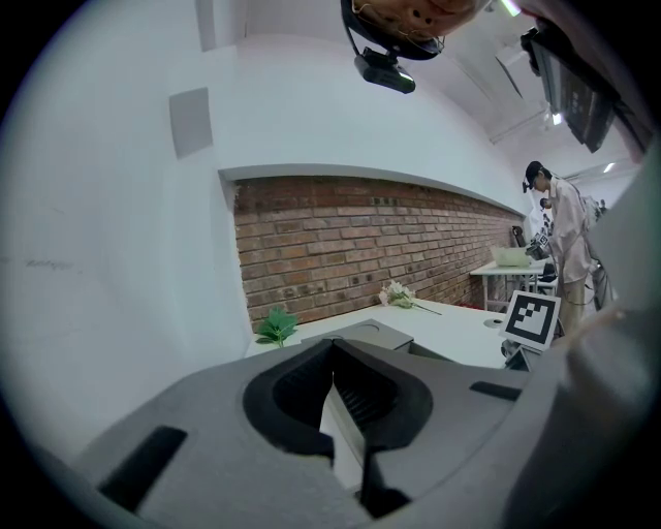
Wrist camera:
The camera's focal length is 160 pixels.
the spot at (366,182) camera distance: 82.2 centimetres.
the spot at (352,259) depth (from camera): 76.4 centimetres.
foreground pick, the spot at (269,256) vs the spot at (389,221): The spot at (269,256).
